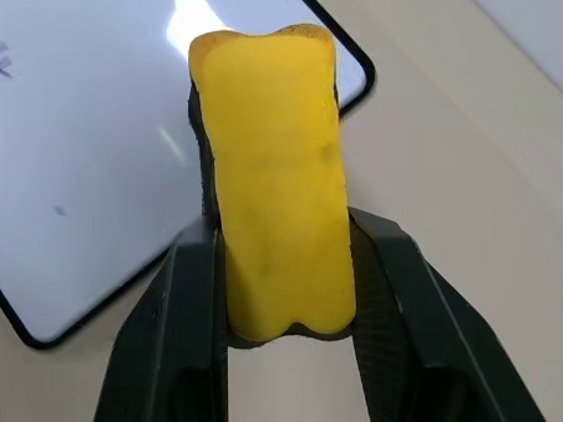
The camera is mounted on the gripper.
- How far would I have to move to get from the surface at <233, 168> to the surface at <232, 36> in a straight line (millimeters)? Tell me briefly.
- The surface at <233, 168> and the surface at <232, 36> are 26 mm apart.
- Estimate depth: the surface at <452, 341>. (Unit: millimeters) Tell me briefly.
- The surface at <452, 341> lies at roughly 68 mm from the camera.
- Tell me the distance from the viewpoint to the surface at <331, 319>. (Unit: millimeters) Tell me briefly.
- The range from the camera to the surface at <331, 319> is 88 mm.
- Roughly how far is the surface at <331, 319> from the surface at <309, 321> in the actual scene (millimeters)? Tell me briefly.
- The surface at <331, 319> and the surface at <309, 321> are 4 mm apart.
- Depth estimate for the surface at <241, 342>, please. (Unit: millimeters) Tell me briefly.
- The distance from the camera to the surface at <241, 342> is 89 mm.
